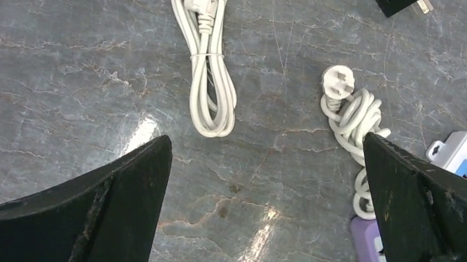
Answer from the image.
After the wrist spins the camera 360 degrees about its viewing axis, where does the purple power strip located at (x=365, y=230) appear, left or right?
right

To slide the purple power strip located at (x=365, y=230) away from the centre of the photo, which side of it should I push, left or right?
left

